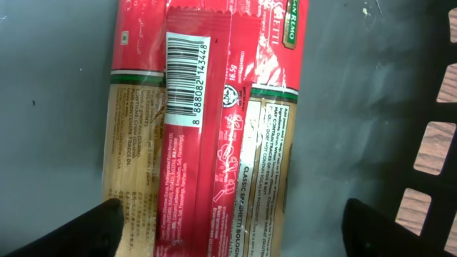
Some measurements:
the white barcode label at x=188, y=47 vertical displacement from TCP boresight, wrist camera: up 6.2 cm
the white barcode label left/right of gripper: left
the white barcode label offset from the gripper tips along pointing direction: 1.7 cm
